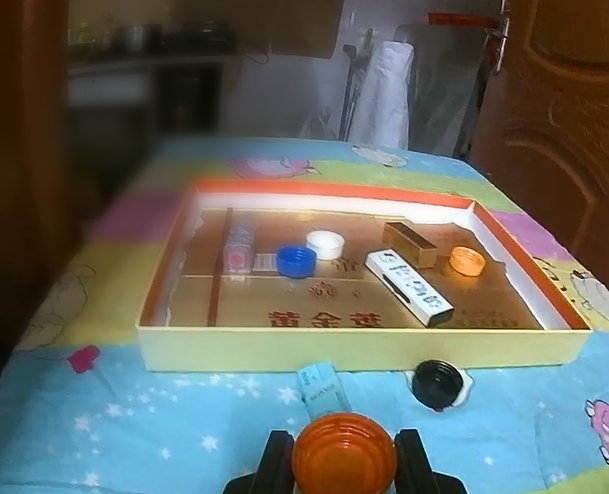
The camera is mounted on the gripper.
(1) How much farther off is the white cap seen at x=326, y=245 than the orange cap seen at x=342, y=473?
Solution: 0.231 metres
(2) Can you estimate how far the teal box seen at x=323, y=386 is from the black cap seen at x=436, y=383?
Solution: 0.065 metres
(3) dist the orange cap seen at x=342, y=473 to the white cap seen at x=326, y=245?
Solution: 0.240 metres
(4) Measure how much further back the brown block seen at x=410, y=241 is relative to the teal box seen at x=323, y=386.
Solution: 0.129 metres
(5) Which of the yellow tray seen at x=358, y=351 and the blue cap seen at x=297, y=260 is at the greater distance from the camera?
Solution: the blue cap
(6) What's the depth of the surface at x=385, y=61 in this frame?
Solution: 1.459 metres
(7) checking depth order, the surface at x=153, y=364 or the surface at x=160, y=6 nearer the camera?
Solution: the surface at x=153, y=364
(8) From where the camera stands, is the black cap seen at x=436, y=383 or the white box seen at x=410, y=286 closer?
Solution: the black cap
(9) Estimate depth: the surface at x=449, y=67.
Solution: 1.686 metres
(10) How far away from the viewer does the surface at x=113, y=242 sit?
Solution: 0.346 metres
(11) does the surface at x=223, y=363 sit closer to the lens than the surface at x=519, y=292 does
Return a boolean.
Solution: true
